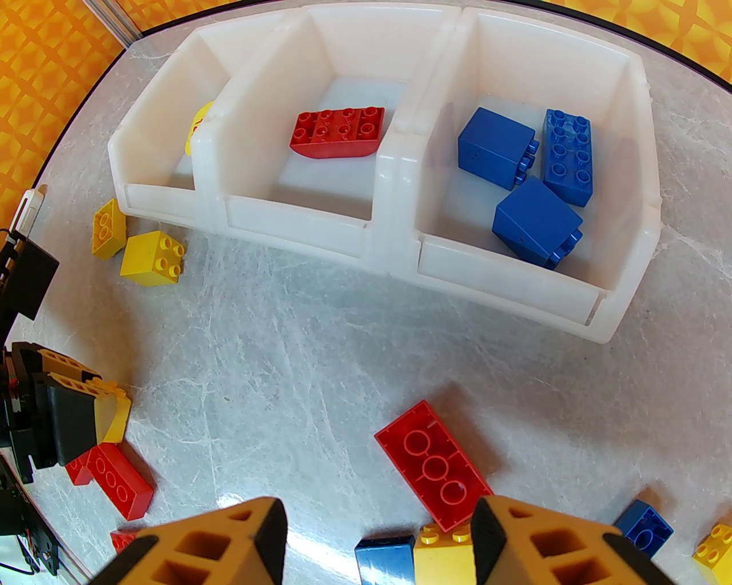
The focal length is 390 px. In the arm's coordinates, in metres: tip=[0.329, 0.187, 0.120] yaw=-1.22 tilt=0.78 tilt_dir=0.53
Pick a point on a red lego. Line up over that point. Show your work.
Red lego: pixel (418, 443)
Spot straight below the gripper: (408, 464)
Gap right in the image ≈ 0.005 m
Gap up in the image ≈ 0.011 m
Image right, in the arm's axes = (cos(yaw), sin(yaw)) = (cos(-1.22), sin(-1.22)) = (0.344, -0.939)
Image up, in the arm's axes = (-sin(yaw), cos(yaw)) = (0.939, 0.344)
Move = gap right × image right + gap up × image up = 0.005 × (0.344, -0.939) + 0.011 × (0.939, 0.344) = (0.012, -0.001) m
Target = tip + move = (0.329, 0.187) + (0.012, -0.001) = (0.341, 0.186) m
Distance to move = √(0.012² + (-0.001)²) = 0.012 m
Lined up before the move (within 0.02 m)? 0.012 < 0.02, so yes
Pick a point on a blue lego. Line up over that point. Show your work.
Blue lego: pixel (496, 149)
Spot straight below the gripper: (408, 464)
Gap right in the image ≈ 0.060 m
Gap up in the image ≈ 0.166 m
Image right, in the arm's axes = (cos(yaw), sin(yaw)) = (cos(-1.22), sin(-1.22)) = (0.344, -0.939)
Image up, in the arm's axes = (-sin(yaw), cos(yaw)) = (0.939, 0.344)
Move = gap right × image right + gap up × image up = 0.060 × (0.344, -0.939) + 0.166 × (0.939, 0.344) = (0.177, 0.001) m
Target = tip + move = (0.329, 0.187) + (0.177, 0.001) = (0.506, 0.188) m
Distance to move = √(0.177² + 0.001²) = 0.177 m
Lined up before the move (within 0.02 m)? 0.177 ≥ 0.02, so no
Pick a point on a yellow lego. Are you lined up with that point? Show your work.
Yellow lego: pixel (151, 263)
Spot straight below the gripper: (408, 464)
Gap right in the image ≈ -0.174 m
Gap up in the image ≈ 0.124 m
Image right, in the arm's axes = (cos(yaw), sin(yaw)) = (cos(-1.22), sin(-1.22)) = (0.344, -0.939)
Image up, in the arm's axes = (-sin(yaw), cos(yaw)) = (0.939, 0.344)
Move = gap right × image right + gap up × image up = -0.174 × (0.344, -0.939) + 0.124 × (0.939, 0.344) = (0.057, 0.206) m
Target = tip + move = (0.329, 0.187) + (0.057, 0.206) = (0.386, 0.393) m
Distance to move = √(0.057² + 0.206²) = 0.214 m
Lined up (within 0.02 m)? 0.214 ≥ 0.02, so no
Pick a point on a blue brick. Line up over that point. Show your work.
Blue brick: pixel (532, 220)
Spot straight below the gripper: (408, 464)
Gap right in the image ≈ 0.071 m
Gap up in the image ≈ 0.119 m
Image right, in the arm's axes = (cos(yaw), sin(yaw)) = (cos(-1.22), sin(-1.22)) = (0.344, -0.939)
Image up, in the arm's axes = (-sin(yaw), cos(yaw)) = (0.939, 0.344)
Move = gap right × image right + gap up × image up = 0.071 × (0.344, -0.939) + 0.119 × (0.939, 0.344) = (0.136, -0.026) m
Target = tip + move = (0.329, 0.187) + (0.136, -0.026) = (0.465, 0.161) m
Distance to move = √(0.136² + (-0.026)²) = 0.138 m
Lined up before the move (within 0.02 m)? 0.138 ≥ 0.02, so no
